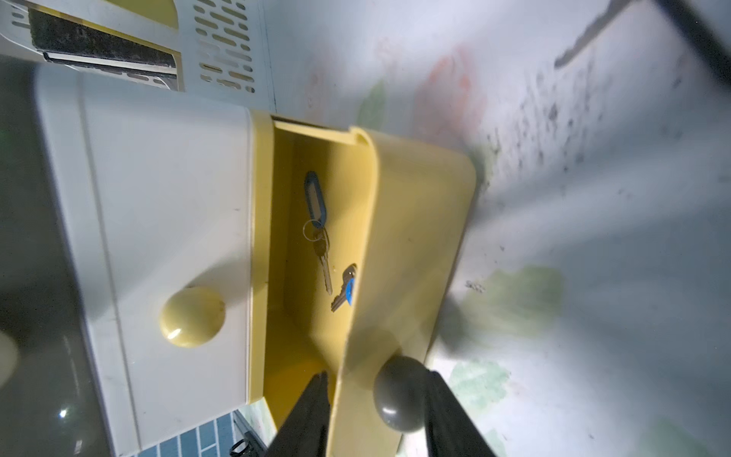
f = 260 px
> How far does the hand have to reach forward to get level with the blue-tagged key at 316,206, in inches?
5.9 inches.
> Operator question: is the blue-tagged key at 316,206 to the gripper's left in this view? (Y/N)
Y.
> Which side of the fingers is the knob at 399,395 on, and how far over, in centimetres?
1.2 centimetres right.
